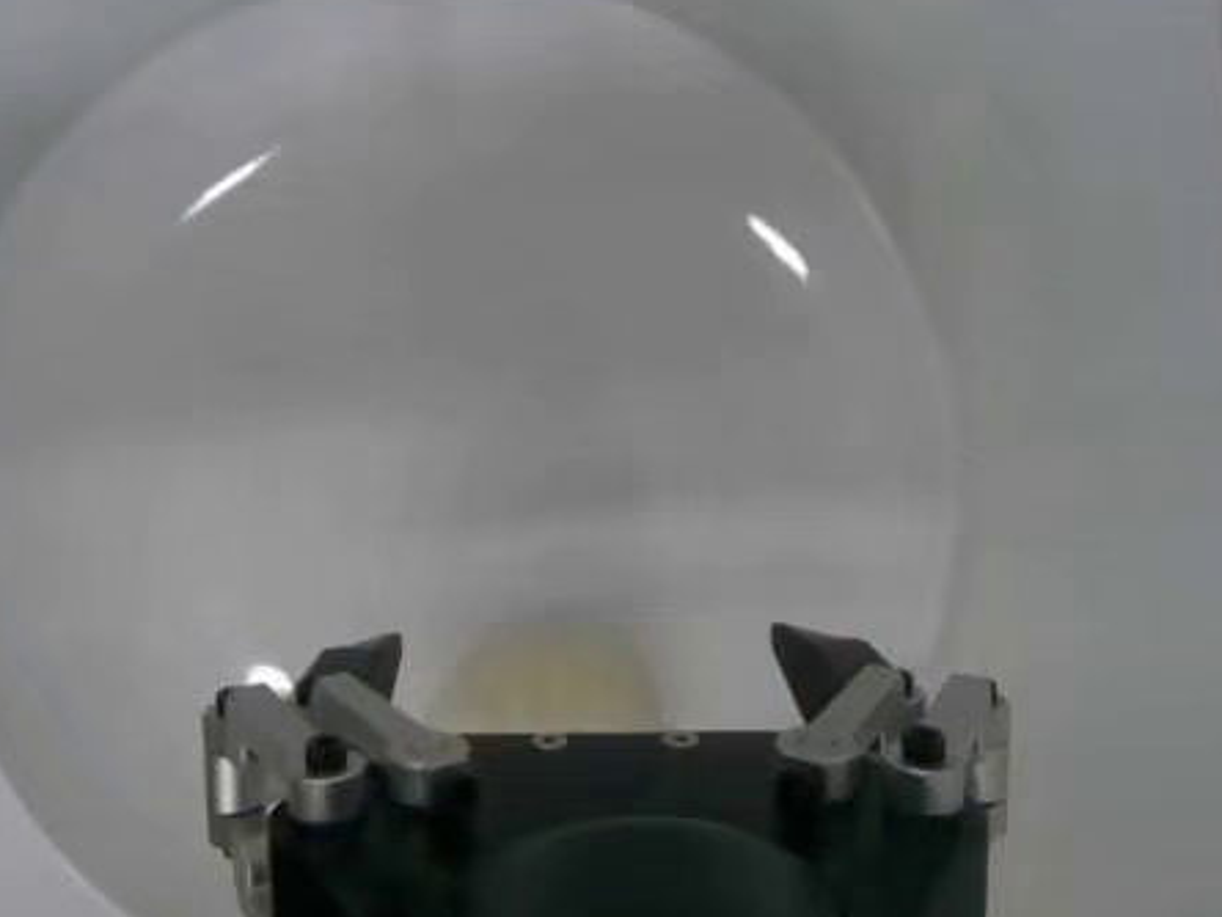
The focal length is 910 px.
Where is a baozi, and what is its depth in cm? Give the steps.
Location: (551, 665)
Edge pixels: (452, 678), (650, 678)
Apparent span = 650 - 452 = 198 px
Physical span ~ 6.7 cm
Depth = focal length * physical span / apparent span = 910 * 6.7 / 198 = 30.8 cm
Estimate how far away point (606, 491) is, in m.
0.305
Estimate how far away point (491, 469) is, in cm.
29.8
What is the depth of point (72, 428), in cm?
27.0
